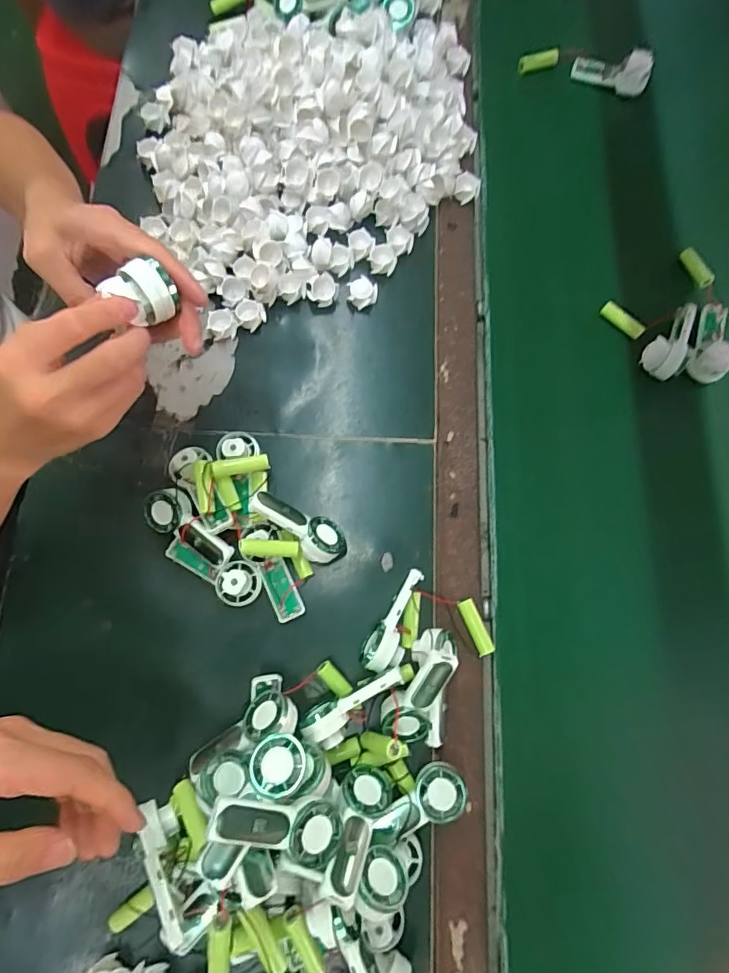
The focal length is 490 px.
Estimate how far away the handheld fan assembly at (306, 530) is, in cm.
44.3
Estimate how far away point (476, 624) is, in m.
0.436
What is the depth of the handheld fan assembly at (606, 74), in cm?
63.4
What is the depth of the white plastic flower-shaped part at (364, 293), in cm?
52.5
